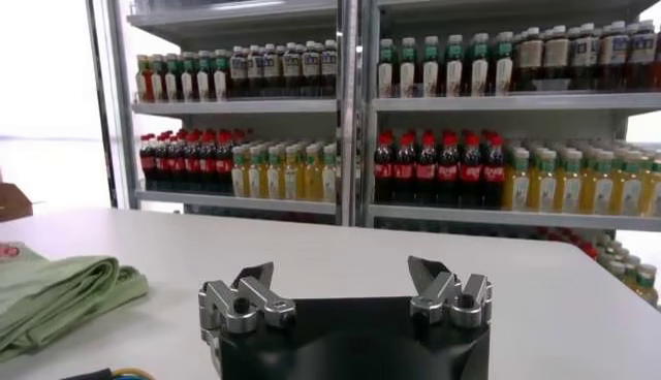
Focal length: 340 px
* **the spot at pixel (x=437, y=151) depth estimate:** 1.2 metres.
* **measured depth of the spot at pixel (x=143, y=35):** 2.0 metres.
* **depth offset the spot at pixel (x=310, y=196) relative to the spot at pixel (x=633, y=316):** 0.8 metres.
* **depth reading for the spot at pixel (x=259, y=96):** 1.3 metres.
